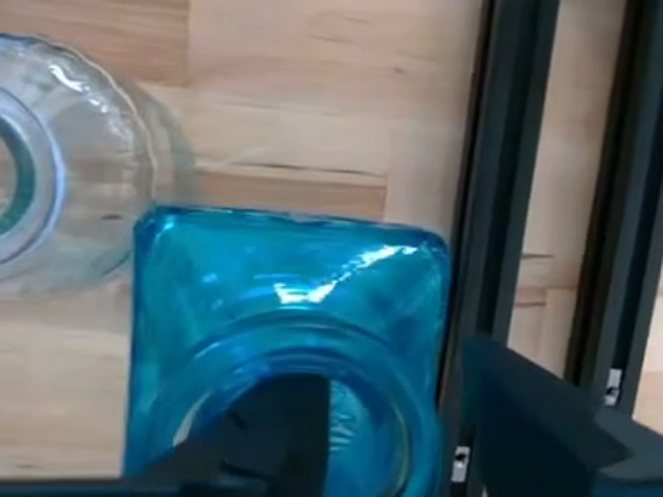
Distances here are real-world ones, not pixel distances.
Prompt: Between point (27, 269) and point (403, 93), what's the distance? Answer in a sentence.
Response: The direct distance between point (27, 269) and point (403, 93) works out to 0.137 m.

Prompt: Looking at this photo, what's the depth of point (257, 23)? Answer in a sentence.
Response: From where the picture was taken, point (257, 23) is about 0.196 m away.

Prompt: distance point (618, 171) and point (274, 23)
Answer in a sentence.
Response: Going straight from point (618, 171) to point (274, 23) covers 0.139 m.

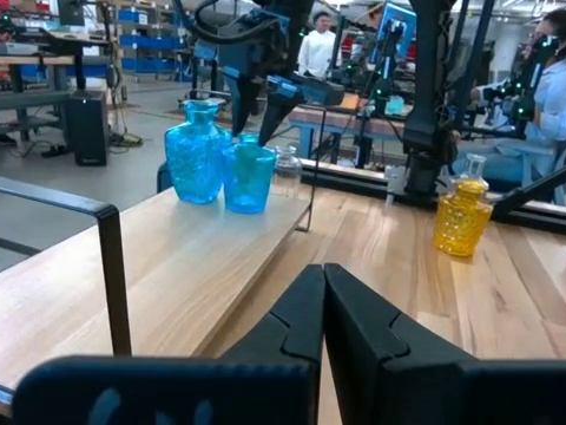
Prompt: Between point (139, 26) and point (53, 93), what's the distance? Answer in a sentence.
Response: The direct distance between point (139, 26) and point (53, 93) works out to 1.945 m.

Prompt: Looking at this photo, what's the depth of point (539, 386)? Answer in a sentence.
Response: From where the picture was taken, point (539, 386) is about 0.035 m away.

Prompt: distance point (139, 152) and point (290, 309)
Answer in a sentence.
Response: Going straight from point (139, 152) to point (290, 309) covers 4.067 m.

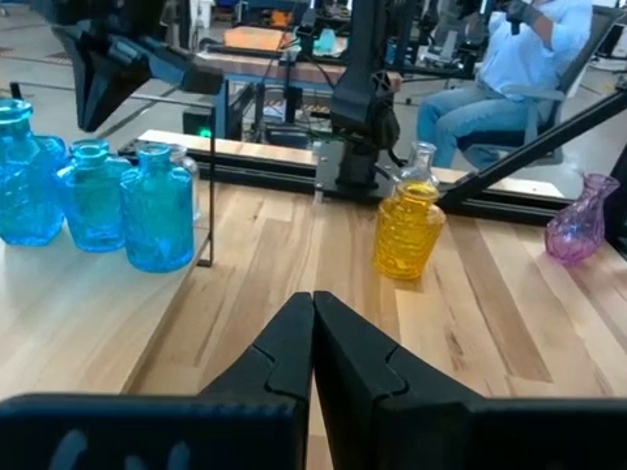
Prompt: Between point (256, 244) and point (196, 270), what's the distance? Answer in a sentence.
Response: The direct distance between point (256, 244) and point (196, 270) works out to 0.089 m.

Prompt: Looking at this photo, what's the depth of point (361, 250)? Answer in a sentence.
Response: From where the picture was taken, point (361, 250) is about 0.539 m away.

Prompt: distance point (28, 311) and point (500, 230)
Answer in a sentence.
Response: Going straight from point (28, 311) to point (500, 230) covers 0.588 m.

